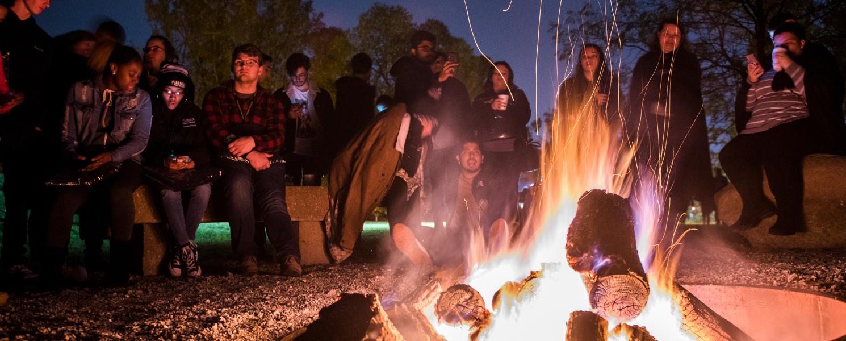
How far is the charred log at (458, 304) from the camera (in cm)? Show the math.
Opposite edges: (435, 312), (489, 312)
Physical span ≈ 28.7 cm
Apparent span = 489 - 435 = 54 px
Focal length ≈ 570 px
Distance from the camera = focal length × physical span / apparent span = 570 × 28.7 / 54 = 302.9 cm
